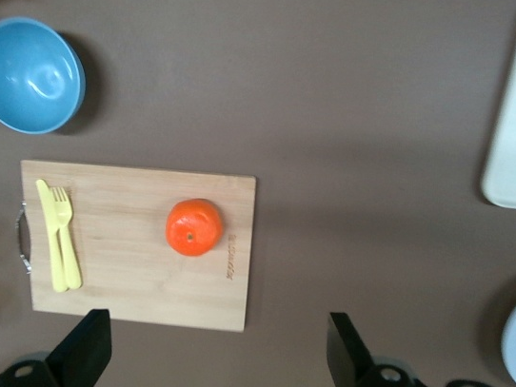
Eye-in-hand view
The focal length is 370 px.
TCP lateral offset to the orange located at (194, 224)	left: 0.05 metres
the orange located at (194, 224) camera distance	0.47 metres
